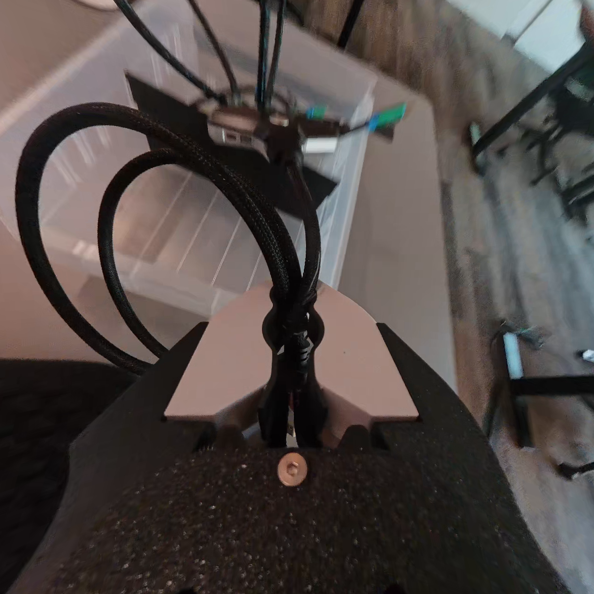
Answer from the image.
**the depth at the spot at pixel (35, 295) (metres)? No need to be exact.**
0.20 m

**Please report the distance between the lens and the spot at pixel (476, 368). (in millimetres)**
1276 mm

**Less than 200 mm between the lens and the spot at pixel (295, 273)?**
yep

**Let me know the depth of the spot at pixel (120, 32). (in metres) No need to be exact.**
0.19 m

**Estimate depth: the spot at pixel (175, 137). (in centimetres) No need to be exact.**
9 cm

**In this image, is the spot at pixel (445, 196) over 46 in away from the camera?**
yep

